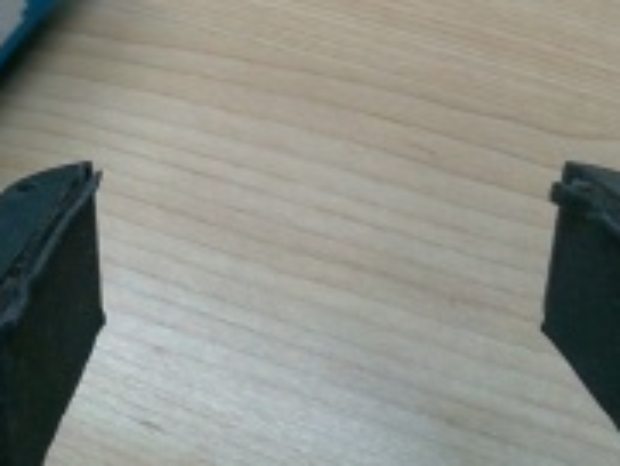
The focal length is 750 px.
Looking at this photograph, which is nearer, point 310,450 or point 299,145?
point 310,450

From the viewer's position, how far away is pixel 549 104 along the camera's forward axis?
7.04 inches

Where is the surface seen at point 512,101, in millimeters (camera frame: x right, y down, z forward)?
(48, -32, 180)

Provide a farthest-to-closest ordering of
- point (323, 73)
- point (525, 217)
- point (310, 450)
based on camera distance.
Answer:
point (323, 73)
point (525, 217)
point (310, 450)

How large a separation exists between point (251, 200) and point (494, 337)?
2.32 inches

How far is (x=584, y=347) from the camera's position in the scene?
86 mm

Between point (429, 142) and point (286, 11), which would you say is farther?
point (286, 11)

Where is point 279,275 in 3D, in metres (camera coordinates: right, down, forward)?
(-0.007, 0.009, 0.159)

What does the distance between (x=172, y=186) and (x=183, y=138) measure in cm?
1.4

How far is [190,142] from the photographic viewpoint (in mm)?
176

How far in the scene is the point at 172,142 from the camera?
0.176 m

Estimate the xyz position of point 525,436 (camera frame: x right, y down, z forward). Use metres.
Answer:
(0.039, 0.037, 0.142)

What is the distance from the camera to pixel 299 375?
5.84 inches

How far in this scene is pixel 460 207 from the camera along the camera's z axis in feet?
0.544

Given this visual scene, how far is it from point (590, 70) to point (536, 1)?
26 millimetres

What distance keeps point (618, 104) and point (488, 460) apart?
0.090 metres

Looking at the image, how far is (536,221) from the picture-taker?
164 mm

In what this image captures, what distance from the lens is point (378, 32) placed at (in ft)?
0.629

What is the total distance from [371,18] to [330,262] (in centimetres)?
7.2

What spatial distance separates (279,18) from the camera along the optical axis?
0.640 feet

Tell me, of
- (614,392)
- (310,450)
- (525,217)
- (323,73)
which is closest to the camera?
(614,392)

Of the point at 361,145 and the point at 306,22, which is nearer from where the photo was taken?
the point at 361,145

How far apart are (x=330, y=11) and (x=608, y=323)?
13.7 cm
